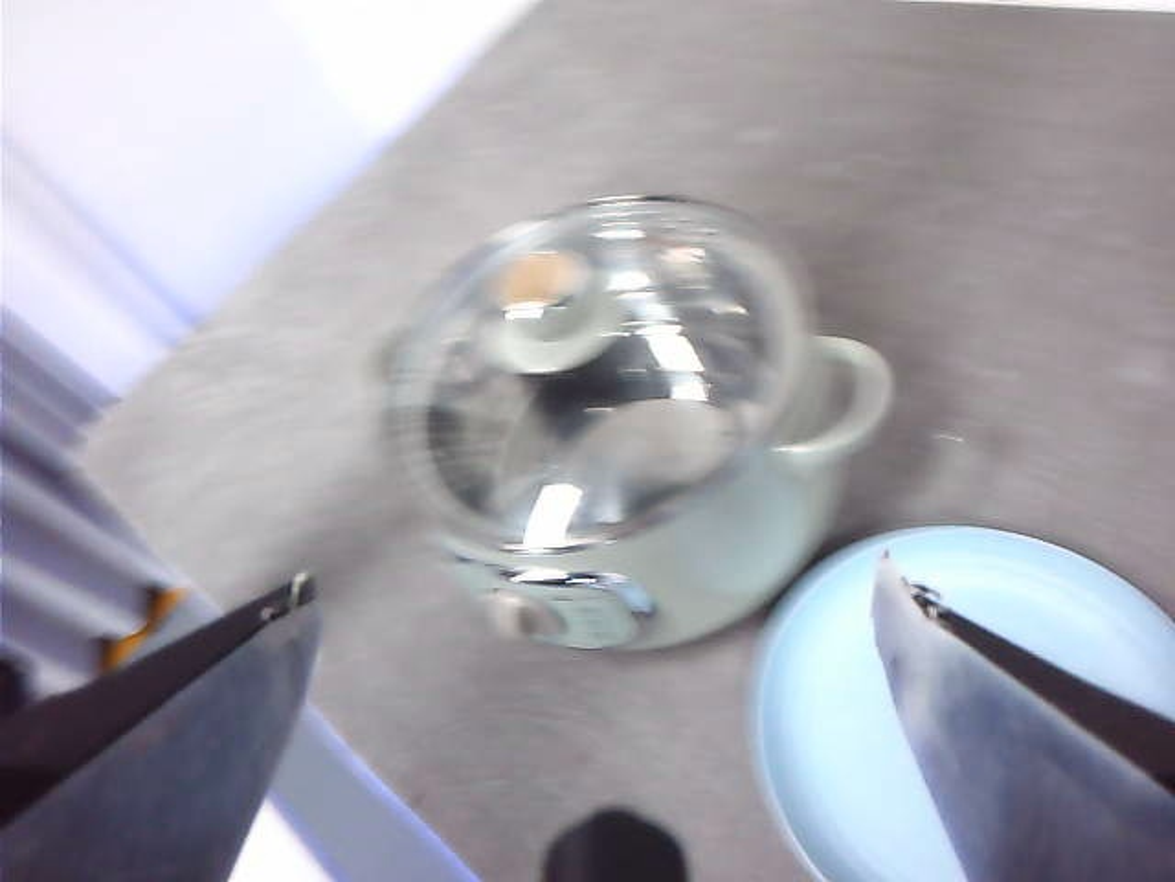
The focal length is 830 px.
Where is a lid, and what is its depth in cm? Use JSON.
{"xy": [520, 395], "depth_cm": 52.4}
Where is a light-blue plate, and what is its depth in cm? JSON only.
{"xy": [841, 781], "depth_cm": 5.7}
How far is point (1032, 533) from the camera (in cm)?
44.3
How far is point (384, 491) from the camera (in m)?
0.62
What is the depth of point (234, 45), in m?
1.32
